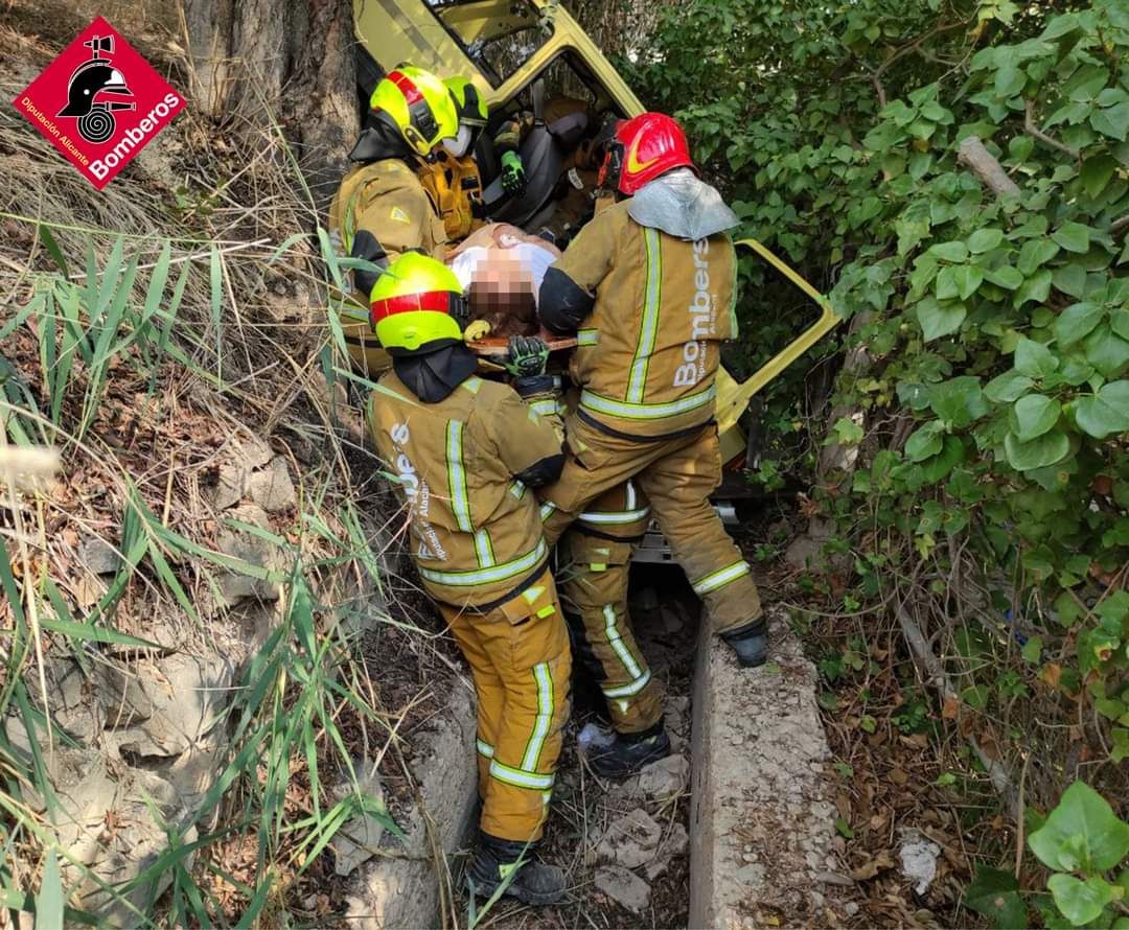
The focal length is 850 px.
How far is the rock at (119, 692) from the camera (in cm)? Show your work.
Edge pixels: (111, 664), (111, 729)
True size: about 15.9 cm
Size in the image = 729 - 664 = 65 px
Depth = focal length * true size / size in the image = 850 * 15.9 / 65 = 207.9 cm
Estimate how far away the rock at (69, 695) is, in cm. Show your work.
Edge pixels: (62, 658), (79, 740)
True size: about 19.4 cm
Size in the image = sqrt((79 - 62)^2 + (740 - 658)^2) = 84 px
Depth = focal length * true size / size in the image = 850 * 19.4 / 84 = 196.3 cm
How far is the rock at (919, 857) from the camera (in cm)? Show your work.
Edge pixels: (922, 833), (913, 889)
True size: about 17.6 cm
Size in the image = sqrt((922 - 913)^2 + (889 - 833)^2) = 57 px
Depth = focal length * true size / size in the image = 850 * 17.6 / 57 = 262.5 cm
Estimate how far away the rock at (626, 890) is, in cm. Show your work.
Edge pixels: (596, 870), (648, 905)
True size: about 25.1 cm
Size in the image = sqrt((648 - 596)^2 + (905 - 870)^2) = 63 px
Depth = focal length * true size / size in the image = 850 * 25.1 / 63 = 338.7 cm
